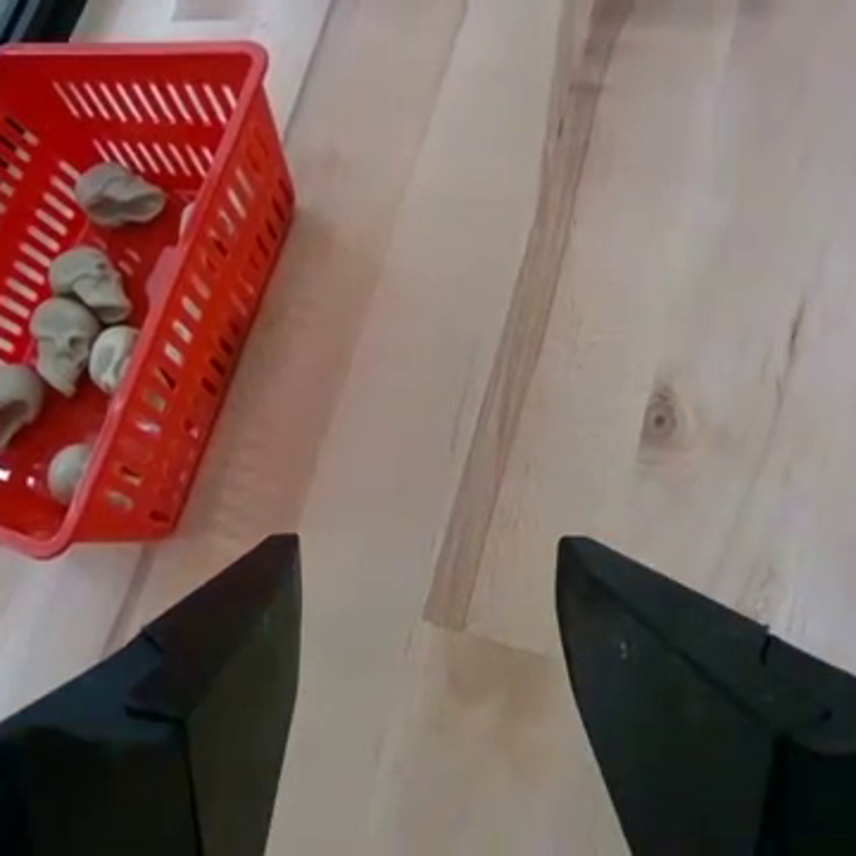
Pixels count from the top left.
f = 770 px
(1) Tell me the horizontal and vertical moves to align the end effector with the red basket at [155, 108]. A rough figure will do. Spell it out.
Solution: left eight centimetres / up seven centimetres
(2) How far in the gripper's pointing direction does the red basket lie beyond the fingertips? A rough figure will do. Spell it out.
Solution: eighteen centimetres
